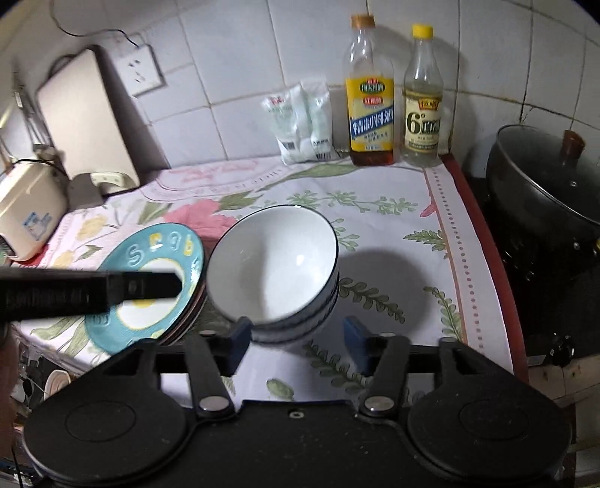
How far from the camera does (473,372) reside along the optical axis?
70mm

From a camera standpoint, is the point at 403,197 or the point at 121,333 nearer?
the point at 121,333

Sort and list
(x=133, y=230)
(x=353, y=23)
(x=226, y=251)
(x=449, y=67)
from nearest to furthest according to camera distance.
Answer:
(x=226, y=251) → (x=353, y=23) → (x=449, y=67) → (x=133, y=230)

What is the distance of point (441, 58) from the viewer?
12.65 inches

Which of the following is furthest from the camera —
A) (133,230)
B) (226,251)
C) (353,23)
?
(133,230)

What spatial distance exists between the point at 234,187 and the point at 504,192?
436mm

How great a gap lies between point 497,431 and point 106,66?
0.689 meters

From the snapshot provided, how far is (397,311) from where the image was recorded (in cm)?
28.5

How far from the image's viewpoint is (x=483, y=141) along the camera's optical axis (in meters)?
0.418

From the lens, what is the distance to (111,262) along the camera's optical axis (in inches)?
13.93

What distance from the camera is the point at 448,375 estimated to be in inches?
2.59

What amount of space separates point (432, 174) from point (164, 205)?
491mm

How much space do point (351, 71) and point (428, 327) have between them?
36.2 centimetres

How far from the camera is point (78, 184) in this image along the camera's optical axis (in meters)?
0.542

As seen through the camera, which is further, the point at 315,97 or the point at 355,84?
the point at 315,97

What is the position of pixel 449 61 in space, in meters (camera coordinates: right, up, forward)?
(0.253, 0.328, 0.321)

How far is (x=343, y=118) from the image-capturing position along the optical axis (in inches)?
17.45

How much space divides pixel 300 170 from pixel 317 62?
0.196 m

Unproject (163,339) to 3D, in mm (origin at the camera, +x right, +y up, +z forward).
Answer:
(-137, -82, 257)

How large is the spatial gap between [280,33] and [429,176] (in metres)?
0.341

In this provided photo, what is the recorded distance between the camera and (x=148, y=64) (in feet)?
1.222

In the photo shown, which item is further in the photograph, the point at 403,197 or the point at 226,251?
the point at 403,197

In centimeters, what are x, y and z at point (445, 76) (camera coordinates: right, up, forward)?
(25.2, 31.1, 34.5)
